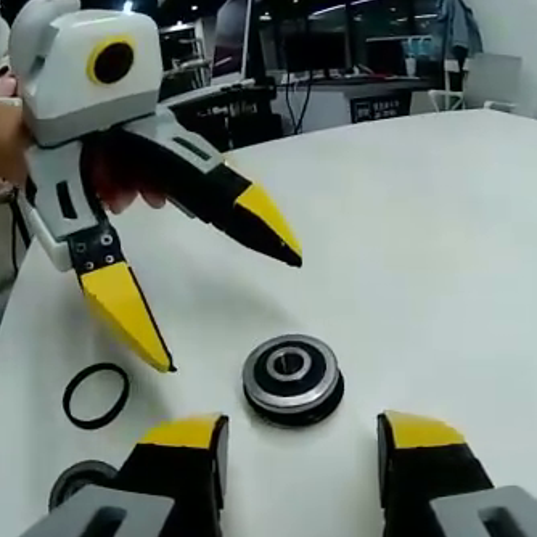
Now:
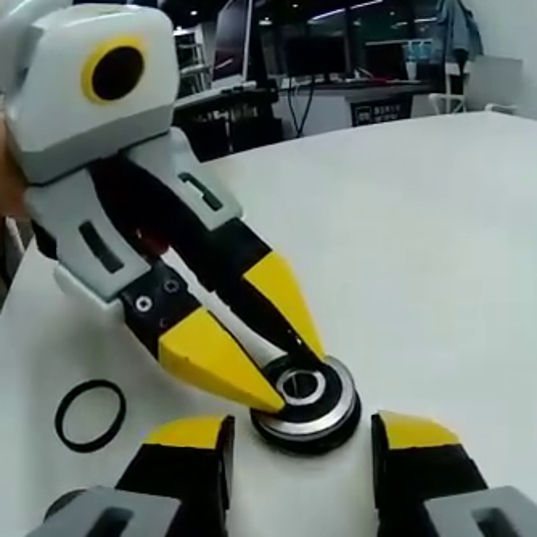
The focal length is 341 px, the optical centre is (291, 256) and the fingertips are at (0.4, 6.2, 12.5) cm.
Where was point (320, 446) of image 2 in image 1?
[304, 419]
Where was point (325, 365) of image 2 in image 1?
[311, 347]
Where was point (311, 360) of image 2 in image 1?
[299, 342]
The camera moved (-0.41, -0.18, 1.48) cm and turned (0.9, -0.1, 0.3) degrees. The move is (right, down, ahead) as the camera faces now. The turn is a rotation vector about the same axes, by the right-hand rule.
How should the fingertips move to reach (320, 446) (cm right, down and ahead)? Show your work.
Same point in image 1: (304, 419)
Lens distortion: too large to triangulate
Depth ≈ 11.3 cm
Right of the camera ≈ 1.1 cm
Down from the camera ≈ 7.1 cm
Offset = (right, down, depth) − fingertips = (1.1, 7.1, 11.3) − (0.4, 6.2, 12.5) = (0.7, 0.9, -1.2) cm
Between the fingers? yes
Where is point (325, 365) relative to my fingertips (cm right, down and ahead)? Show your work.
Same point in image 1: (311, 347)
Lens distortion: small
With the camera's turn undone = (311, 347) rotated by (-0.9, 0.1, -0.3) degrees = (312, 353)
Disparity in x = 312 − 325 = -13 px
Pixels from centre = 312 − 291 = 21 px
Depth = (focal length × move right − pixels from centre × move ahead) ÷ disparity = (341 × (-0.41) − 21 × 1.48) ÷ (-13) = (-139.81 − 31.08) ÷ (-13) = -170.89 ÷ (-13) = 13.1 cm
Right of the camera ≈ 1.4 cm
Down from the camera ≈ 4.4 cm
Offset = (right, down, depth) − fingertips = (1.4, 4.4, 13.1) − (0.4, 6.2, 12.5) = (1.0, -1.8, 0.6) cm
Between the fingers? maybe
